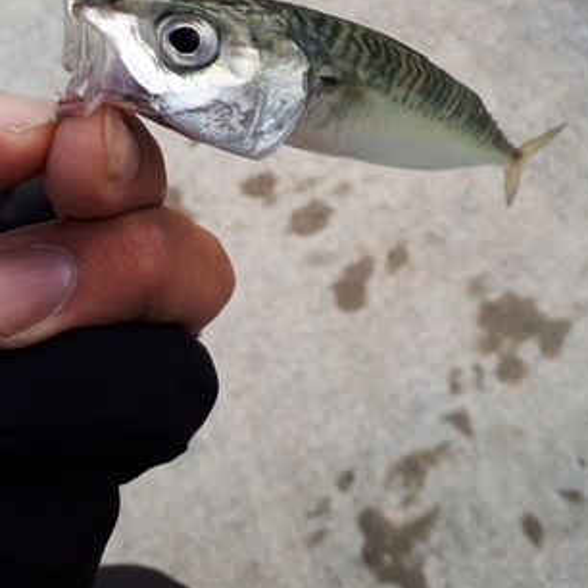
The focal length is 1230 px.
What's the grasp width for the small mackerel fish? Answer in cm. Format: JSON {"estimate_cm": 2.2}
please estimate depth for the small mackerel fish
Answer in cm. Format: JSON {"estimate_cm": 17.5}
